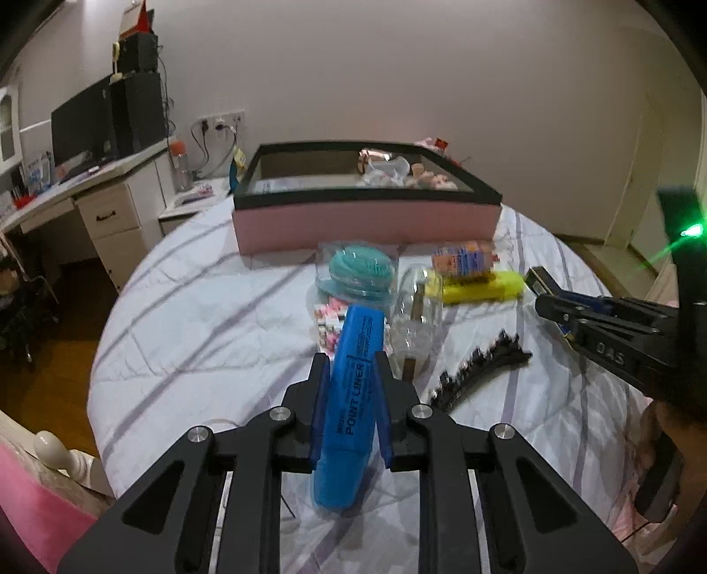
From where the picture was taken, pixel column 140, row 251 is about 84.9 cm away.
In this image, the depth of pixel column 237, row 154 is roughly 106.0 cm.
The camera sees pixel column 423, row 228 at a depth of 26.1 cm.
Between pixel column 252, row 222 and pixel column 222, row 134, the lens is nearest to pixel column 252, row 222.
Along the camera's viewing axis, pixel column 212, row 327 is 17.2 cm out.
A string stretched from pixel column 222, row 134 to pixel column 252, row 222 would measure 121.0 cm.
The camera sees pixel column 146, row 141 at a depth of 79.3 cm.
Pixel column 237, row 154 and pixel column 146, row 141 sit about 44.5 cm from each other.
